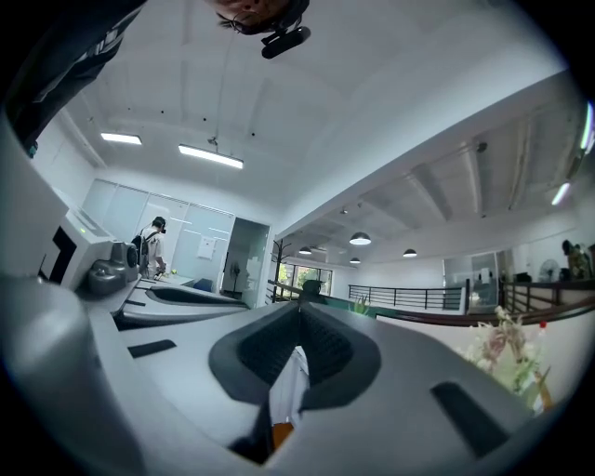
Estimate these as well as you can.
Measured from the camera, the farther of the spot at pixel x=305, y=179 and the spot at pixel x=217, y=217 is the spot at pixel x=217, y=217.
Measured from the camera, the farther of the spot at pixel x=188, y=204 and the spot at pixel x=386, y=120 is the spot at pixel x=188, y=204.
Measured from the camera, the farther of the spot at pixel x=183, y=257 and the spot at pixel x=266, y=216 is the spot at pixel x=266, y=216.
Relative to the camera, the spot at pixel x=269, y=235 sits at a depth of 11 feet.
